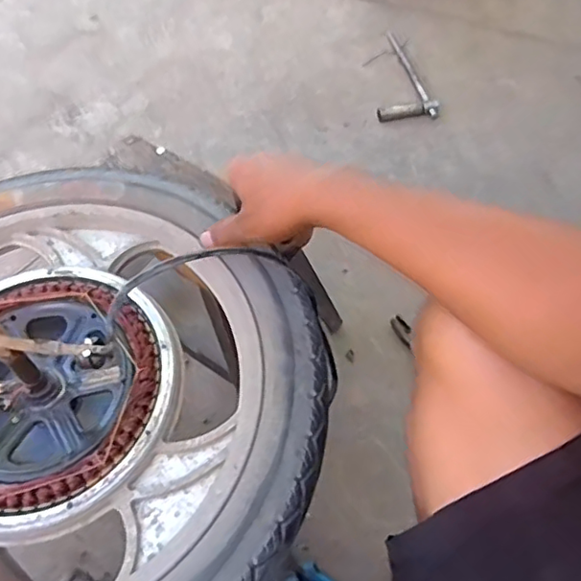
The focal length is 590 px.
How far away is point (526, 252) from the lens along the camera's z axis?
1.129ft

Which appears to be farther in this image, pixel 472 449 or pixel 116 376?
pixel 116 376

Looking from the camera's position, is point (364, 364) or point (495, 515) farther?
point (364, 364)

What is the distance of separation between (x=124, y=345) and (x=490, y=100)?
32.11 inches

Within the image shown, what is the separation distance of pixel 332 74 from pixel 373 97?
88 millimetres

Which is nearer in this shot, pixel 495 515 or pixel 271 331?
pixel 495 515

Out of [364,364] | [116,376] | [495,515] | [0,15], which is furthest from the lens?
[0,15]

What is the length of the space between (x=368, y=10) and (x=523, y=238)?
0.981 meters

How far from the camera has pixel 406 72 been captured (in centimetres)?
109.4

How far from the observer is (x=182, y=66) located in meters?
1.123

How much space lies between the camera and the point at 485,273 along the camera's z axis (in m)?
0.366

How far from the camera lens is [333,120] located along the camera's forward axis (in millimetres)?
1053

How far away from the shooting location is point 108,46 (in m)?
1.149

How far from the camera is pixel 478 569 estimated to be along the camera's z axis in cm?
38.7

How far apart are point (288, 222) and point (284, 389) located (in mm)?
129

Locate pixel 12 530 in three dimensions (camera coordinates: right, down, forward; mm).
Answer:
(-195, 168, 421)

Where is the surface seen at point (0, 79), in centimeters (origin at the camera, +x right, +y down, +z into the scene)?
(-55.6, -40.5, 110.3)

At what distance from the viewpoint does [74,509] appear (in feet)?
1.395

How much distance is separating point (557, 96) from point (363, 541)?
2.524ft

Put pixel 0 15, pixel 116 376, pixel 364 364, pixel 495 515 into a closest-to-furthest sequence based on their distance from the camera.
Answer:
pixel 495 515 → pixel 116 376 → pixel 364 364 → pixel 0 15

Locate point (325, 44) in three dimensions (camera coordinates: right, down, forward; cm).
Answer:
(6.5, -45.9, 108.5)

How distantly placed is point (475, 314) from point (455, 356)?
3.7cm

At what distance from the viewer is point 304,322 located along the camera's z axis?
49.6 centimetres
